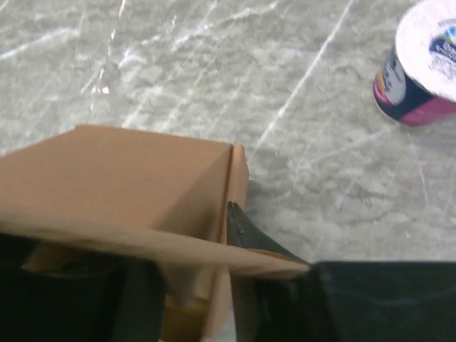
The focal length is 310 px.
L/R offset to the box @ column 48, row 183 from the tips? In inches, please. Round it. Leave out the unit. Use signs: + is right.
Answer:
-2
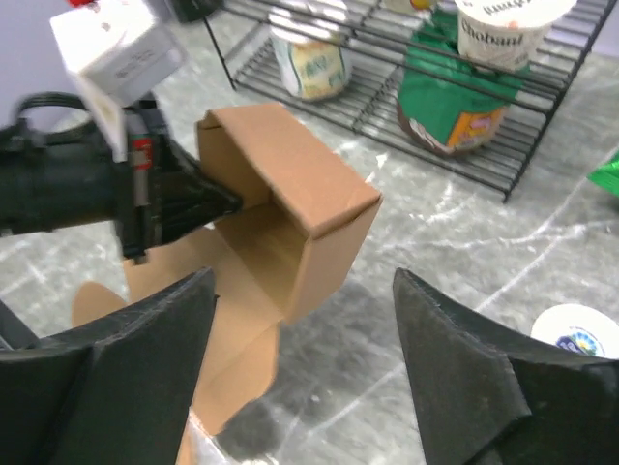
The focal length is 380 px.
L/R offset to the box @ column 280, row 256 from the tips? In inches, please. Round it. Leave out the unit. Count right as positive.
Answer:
-1
